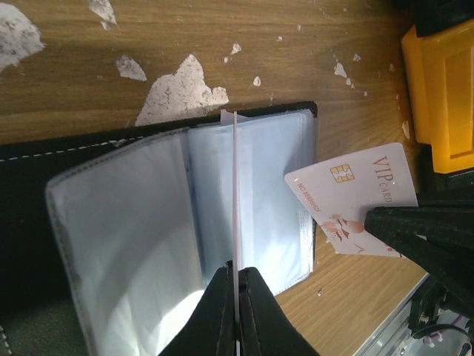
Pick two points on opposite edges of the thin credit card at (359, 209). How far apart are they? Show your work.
True size ≈ 5.3 cm
Edge pixels: (316, 221), (415, 194)
Size in pixels = sqrt((415 - 316)^2 + (221 - 194)^2) = 103 px
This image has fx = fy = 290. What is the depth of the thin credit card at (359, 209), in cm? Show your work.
Depth = focal length * true size / size in pixels = 290 * 5.3 / 103 = 14.9 cm
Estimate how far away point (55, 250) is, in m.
0.092
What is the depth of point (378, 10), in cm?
18.6
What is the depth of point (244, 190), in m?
0.129
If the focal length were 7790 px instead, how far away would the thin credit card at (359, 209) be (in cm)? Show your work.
Depth = focal length * true size / size in pixels = 7790 * 5.3 / 103 = 400.8 cm
